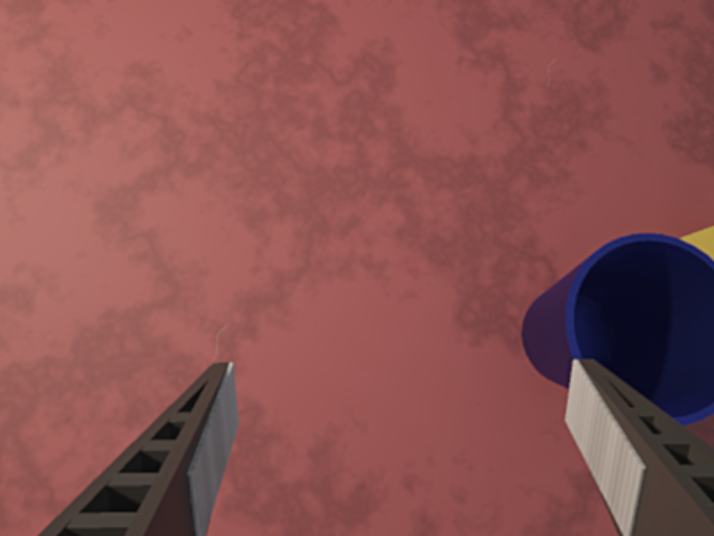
**Question:** the cup at column 646, row 324 further than 0.2 meters from cam
[1] Yes
[2] No
**Answer:** [1]

**Question:** pixel column 351, row 342 further than 0.68 meters from cam
[1] No
[2] Yes
**Answer:** [1]

**Question:** pixel column 234, row 171 further than 0.1 meters from cam
[1] Yes
[2] No
**Answer:** [1]

**Question:** pixel column 352, row 418 further than 0.6 meters from cam
[1] No
[2] Yes
**Answer:** [1]

